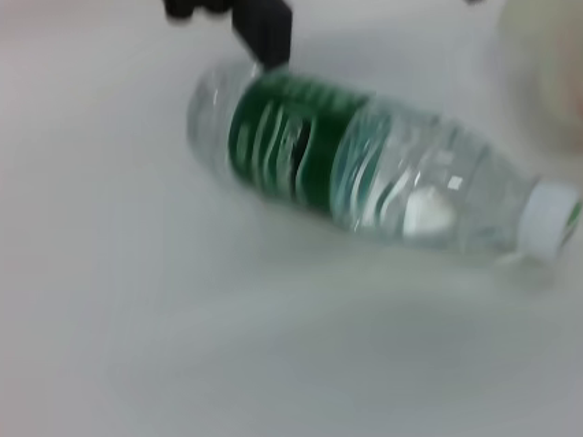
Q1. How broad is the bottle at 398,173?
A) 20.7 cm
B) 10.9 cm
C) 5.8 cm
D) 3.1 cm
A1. C

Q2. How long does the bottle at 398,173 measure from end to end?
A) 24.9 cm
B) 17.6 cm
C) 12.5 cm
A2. B

